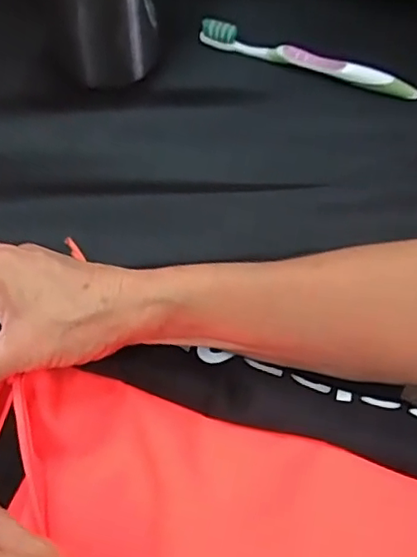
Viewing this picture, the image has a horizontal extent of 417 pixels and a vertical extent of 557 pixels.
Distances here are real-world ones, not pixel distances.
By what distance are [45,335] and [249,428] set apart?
0.412 feet

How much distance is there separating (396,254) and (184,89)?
27.1 cm

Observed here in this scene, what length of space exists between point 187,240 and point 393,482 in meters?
0.232

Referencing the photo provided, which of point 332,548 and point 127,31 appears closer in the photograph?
point 332,548

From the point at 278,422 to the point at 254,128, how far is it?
0.266m

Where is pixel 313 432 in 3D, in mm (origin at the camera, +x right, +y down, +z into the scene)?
(59, 87, 321)

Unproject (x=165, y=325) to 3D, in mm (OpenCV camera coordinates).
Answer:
(-23, 28, 318)

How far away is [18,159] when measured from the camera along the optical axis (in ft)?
1.559

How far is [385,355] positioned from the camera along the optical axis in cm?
33.0

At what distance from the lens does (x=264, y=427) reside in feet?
1.078

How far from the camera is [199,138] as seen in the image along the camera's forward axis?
505 mm

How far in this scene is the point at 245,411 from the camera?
334 millimetres

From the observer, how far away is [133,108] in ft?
1.701

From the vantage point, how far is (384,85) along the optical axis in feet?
1.724

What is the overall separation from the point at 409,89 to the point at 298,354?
28.4 cm

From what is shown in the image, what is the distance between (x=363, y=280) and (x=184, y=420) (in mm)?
125

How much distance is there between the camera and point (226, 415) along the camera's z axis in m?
0.335

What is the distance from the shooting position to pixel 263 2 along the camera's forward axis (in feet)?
1.923

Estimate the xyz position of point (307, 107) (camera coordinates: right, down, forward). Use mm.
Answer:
(77, -129, 517)
